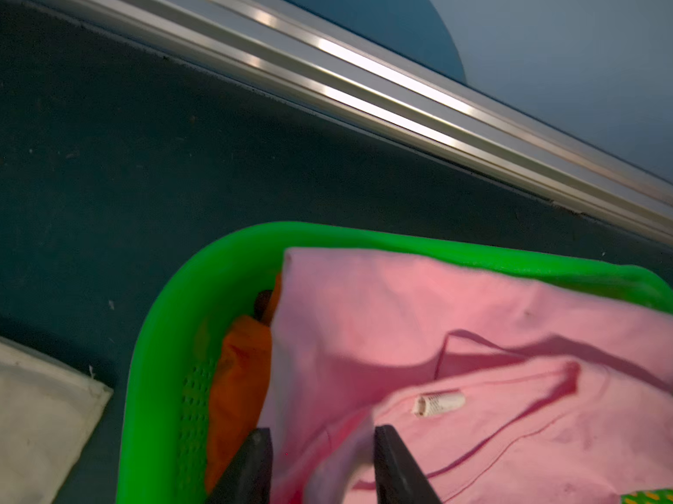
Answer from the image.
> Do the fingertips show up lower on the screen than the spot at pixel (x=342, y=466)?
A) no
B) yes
A) no
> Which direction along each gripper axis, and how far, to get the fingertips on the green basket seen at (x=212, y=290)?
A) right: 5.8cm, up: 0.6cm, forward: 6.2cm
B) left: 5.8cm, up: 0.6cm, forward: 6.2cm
B) left: 5.8cm, up: 0.6cm, forward: 6.2cm
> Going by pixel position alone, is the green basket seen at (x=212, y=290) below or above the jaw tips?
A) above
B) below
A) above
